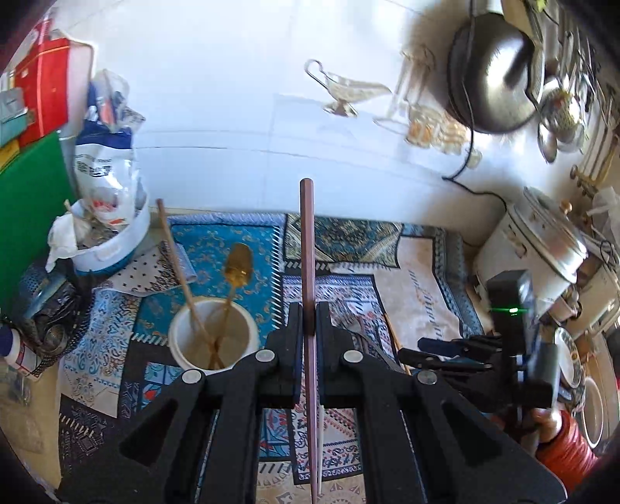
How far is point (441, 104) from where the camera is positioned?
30.1cm

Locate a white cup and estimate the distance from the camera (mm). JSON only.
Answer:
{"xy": [213, 341], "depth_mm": 238}

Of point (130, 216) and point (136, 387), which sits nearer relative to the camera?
point (136, 387)

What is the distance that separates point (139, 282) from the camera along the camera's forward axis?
308 millimetres

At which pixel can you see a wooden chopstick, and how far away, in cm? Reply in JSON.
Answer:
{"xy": [174, 256], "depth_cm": 21.3}

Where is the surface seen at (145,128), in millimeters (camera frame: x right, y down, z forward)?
(-278, -202, 289)

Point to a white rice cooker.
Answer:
(535, 248)

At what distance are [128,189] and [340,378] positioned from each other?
351mm

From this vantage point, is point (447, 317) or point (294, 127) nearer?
point (294, 127)

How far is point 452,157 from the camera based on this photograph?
0.37 meters

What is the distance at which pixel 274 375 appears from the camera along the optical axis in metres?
0.07

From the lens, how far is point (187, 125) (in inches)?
12.00

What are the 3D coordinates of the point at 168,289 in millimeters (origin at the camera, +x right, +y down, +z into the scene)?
(-230, 65, 332)

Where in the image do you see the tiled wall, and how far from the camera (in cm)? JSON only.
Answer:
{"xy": [233, 116], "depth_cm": 30.9}

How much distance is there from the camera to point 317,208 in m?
0.44

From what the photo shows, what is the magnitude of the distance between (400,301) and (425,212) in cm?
19.8

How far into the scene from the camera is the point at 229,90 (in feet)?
0.91

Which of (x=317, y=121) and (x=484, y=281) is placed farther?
(x=484, y=281)

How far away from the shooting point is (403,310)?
1.298 ft

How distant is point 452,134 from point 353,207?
0.24 metres

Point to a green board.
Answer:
(27,217)

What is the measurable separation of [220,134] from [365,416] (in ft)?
1.27

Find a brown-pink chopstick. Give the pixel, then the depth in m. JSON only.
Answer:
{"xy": [307, 248], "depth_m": 0.141}
